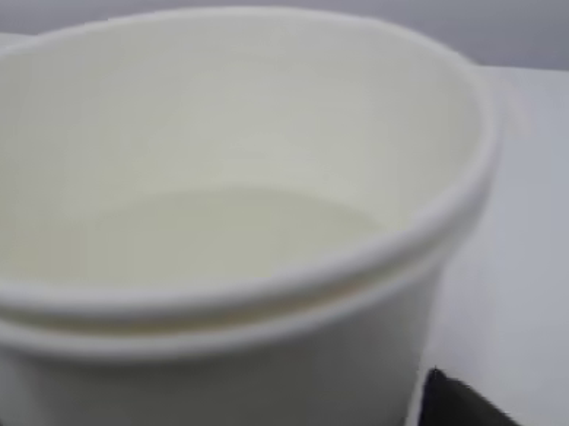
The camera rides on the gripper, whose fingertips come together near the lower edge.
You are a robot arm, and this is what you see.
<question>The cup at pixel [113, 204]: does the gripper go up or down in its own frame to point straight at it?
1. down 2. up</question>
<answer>2.</answer>
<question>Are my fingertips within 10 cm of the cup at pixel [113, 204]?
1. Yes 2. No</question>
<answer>1.</answer>
